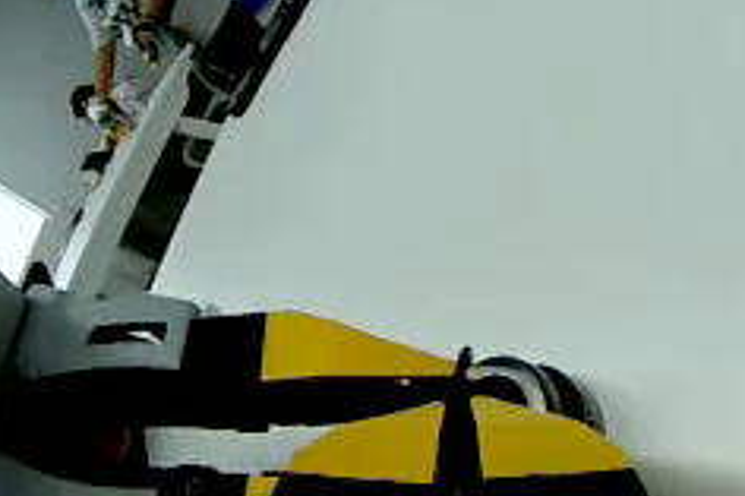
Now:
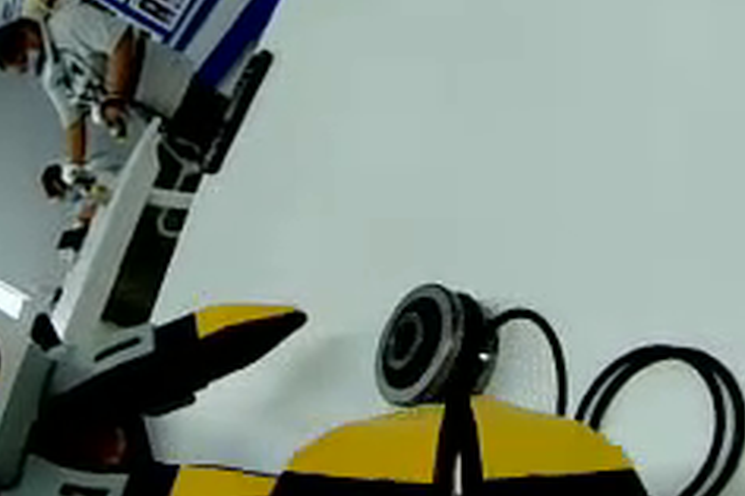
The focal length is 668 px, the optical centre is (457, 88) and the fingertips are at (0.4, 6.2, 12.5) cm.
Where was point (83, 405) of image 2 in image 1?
[64, 396]
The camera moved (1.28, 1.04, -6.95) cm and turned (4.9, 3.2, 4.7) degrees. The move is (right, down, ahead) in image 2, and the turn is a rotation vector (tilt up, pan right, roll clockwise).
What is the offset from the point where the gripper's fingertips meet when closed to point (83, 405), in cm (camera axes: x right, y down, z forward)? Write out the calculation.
Same point in image 1: (64, 396)
Lens distortion: too large to triangulate
Depth ≈ 23.0 cm
Right of the camera ≈ -16.0 cm
Down from the camera ≈ 13.6 cm
Offset = (right, down, depth) - fingertips = (-16.0, 13.6, 23.0) - (0.4, 6.2, 12.5) = (-16.4, 7.4, 10.5) cm
Is that point where the fingertips would close? no
